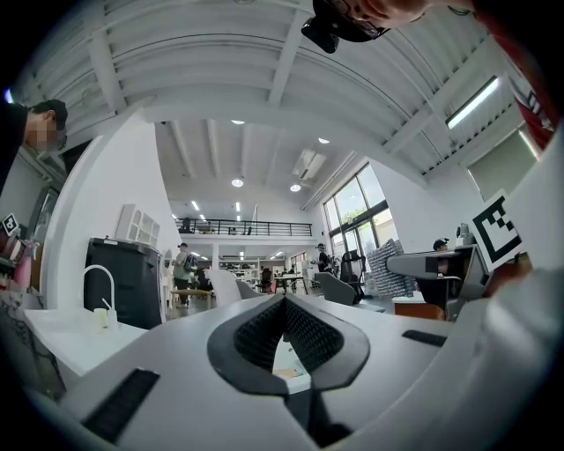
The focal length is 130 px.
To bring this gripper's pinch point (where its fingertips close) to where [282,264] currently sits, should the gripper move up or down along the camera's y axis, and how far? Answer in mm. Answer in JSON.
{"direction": "down", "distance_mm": 2339}

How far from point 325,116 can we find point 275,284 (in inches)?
205.80

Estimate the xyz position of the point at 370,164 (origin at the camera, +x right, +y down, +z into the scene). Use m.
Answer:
(3.048, -2.161, 3.784)

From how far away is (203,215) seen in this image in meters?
6.843

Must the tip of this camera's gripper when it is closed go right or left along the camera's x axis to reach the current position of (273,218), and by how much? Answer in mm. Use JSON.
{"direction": "left", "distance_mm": 430}

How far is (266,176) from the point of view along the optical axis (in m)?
6.943

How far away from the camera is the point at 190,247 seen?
227.13 inches

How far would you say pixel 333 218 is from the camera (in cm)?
642.0

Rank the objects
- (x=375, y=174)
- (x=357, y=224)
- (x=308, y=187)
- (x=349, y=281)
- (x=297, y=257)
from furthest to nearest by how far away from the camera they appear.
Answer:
(x=297, y=257) > (x=308, y=187) > (x=357, y=224) > (x=375, y=174) > (x=349, y=281)

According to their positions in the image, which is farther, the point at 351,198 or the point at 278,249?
the point at 278,249

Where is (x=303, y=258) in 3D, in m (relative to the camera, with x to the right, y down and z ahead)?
(1.364, 1.902, 7.900)

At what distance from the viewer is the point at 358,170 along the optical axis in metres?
4.601

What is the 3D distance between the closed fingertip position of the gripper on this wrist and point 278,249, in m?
7.551

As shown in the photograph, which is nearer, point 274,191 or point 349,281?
point 349,281

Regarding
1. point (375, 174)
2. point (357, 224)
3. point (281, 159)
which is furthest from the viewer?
point (281, 159)

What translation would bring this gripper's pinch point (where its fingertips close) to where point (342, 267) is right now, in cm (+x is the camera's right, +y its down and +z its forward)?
(101.3, 61.5, 194.5)

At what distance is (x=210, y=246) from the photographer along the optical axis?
592.9 cm

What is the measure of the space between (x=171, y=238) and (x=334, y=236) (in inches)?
259.54

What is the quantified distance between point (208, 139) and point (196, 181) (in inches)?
99.45

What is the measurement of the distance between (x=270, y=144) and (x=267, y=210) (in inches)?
135.28

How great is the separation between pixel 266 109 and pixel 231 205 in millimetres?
6488

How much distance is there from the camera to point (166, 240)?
279.1cm

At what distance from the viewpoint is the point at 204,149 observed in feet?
16.798

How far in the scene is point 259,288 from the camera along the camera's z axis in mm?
5453

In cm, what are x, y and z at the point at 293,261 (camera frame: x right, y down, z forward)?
(79.9, 213.1, 817.9)

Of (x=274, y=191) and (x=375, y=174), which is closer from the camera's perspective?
(x=375, y=174)

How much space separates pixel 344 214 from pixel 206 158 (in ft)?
23.274
